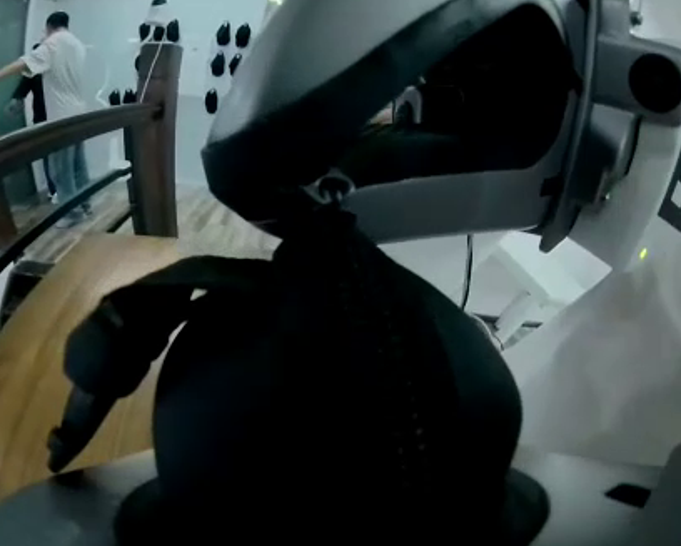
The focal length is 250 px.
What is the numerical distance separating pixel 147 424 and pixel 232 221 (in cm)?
228.8

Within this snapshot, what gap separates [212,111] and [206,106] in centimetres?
9.0

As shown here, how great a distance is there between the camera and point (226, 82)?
218.6 centimetres

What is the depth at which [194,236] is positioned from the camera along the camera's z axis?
1.887 metres

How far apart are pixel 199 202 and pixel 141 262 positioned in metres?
2.313

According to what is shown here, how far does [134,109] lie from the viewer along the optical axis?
2.298 feet

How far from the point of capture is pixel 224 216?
2320 mm

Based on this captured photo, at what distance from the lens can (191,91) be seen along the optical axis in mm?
2144

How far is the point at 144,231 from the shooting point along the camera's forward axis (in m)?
0.962

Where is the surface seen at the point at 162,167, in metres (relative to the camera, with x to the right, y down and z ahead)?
(-0.832, -0.523, 1.020)

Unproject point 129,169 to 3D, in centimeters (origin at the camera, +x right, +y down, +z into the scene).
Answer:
(-77.0, -40.8, 74.5)

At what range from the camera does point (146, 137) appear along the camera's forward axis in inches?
34.27

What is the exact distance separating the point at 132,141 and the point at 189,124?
213.4 centimetres

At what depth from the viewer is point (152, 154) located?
36.91 inches
